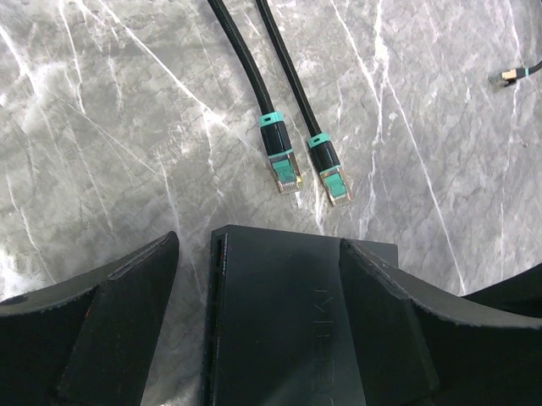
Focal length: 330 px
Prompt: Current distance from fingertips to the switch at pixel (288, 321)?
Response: approximately 3.6 centimetres

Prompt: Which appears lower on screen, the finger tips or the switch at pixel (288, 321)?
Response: the switch at pixel (288, 321)

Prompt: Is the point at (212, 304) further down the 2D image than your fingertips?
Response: yes

